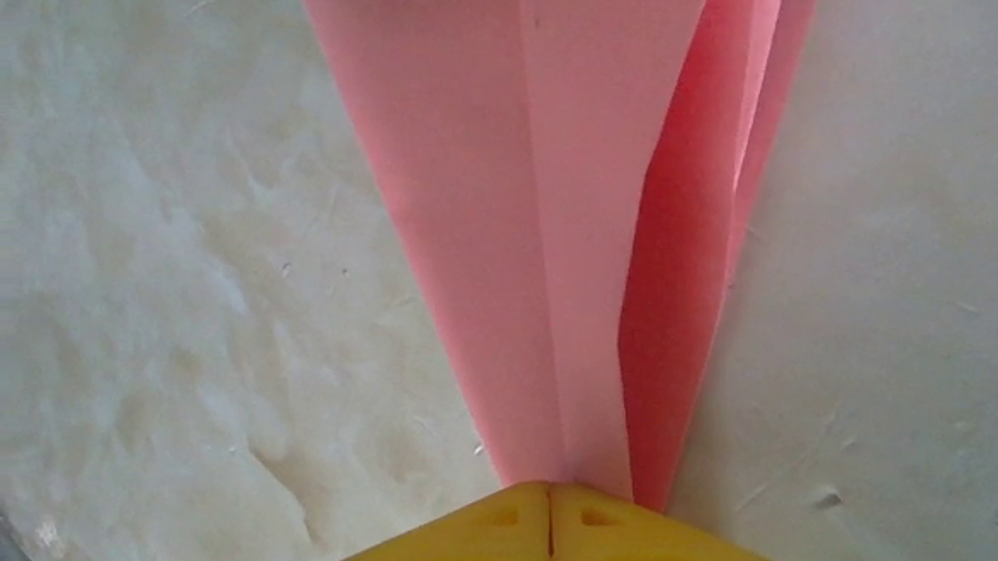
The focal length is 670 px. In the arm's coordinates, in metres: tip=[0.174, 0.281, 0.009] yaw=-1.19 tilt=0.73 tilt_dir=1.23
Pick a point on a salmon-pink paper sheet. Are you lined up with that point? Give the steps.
Salmon-pink paper sheet: pixel (561, 33)
Where the gripper would land if it went straight down: (560, 511)
Gap right in the image ≈ 0.001 m
Gap up in the image ≈ 0.069 m
Image right, in the arm's axes = (cos(yaw), sin(yaw)) = (cos(-1.19), sin(-1.19)) = (0.372, -0.928)
Image up, in the arm's axes = (-sin(yaw), cos(yaw)) = (0.928, 0.372)
Move = gap right * image right + gap up * image up = 0.001 * (0.372, -0.928) + 0.069 * (0.928, 0.372) = (0.064, 0.025) m
Target = tip + move = (0.174, 0.281) + (0.064, 0.025) = (0.238, 0.306) m
Length of the move = sqrt(0.064^2 + 0.025^2) = 0.069 m
Lined up (within 0.02 m)? 0.069 >= 0.02, so no
